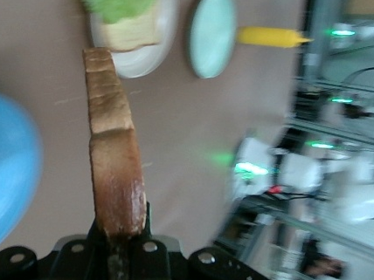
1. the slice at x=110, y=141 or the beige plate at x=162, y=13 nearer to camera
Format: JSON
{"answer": "slice"}
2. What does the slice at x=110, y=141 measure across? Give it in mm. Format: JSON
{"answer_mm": 19}
